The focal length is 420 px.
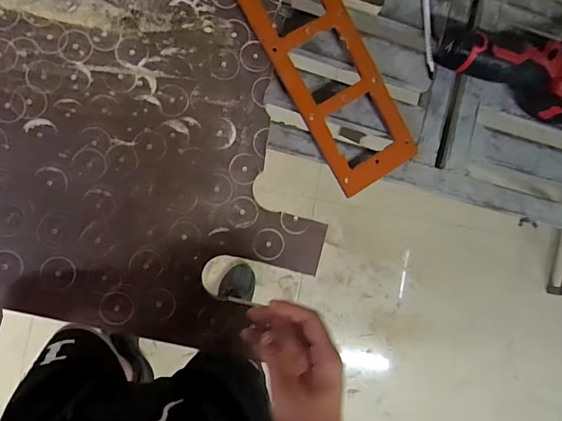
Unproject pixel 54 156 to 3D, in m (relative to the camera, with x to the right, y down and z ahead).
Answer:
(-0.242, -0.058, 0.449)

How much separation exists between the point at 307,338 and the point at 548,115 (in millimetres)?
421

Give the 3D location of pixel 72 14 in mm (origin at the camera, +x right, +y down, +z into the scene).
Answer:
(-223, -210, 452)

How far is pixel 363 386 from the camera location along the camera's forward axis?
1435mm

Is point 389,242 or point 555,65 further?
point 389,242

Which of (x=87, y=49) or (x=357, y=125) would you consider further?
(x=357, y=125)

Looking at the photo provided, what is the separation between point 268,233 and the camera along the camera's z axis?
0.482 meters

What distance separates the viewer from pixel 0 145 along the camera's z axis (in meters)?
0.442

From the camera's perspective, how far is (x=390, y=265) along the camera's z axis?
57.87 inches

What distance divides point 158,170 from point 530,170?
47.4 centimetres

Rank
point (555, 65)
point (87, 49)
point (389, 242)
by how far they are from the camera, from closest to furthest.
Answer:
1. point (87, 49)
2. point (555, 65)
3. point (389, 242)

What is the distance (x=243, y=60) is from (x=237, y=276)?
928 millimetres

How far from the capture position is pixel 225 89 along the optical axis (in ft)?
1.564

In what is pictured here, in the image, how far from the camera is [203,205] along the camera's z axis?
47.1cm

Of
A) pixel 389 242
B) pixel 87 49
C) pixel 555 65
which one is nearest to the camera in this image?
pixel 87 49

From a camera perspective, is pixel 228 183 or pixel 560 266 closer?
pixel 228 183

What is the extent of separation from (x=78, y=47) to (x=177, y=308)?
0.994ft

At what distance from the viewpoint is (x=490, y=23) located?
1.801ft

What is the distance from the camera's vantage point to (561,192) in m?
0.559

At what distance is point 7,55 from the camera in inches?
17.38

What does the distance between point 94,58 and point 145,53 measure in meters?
0.054

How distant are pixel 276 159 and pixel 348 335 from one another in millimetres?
647

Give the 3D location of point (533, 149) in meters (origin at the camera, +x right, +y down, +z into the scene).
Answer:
(0.337, -0.081, 0.558)
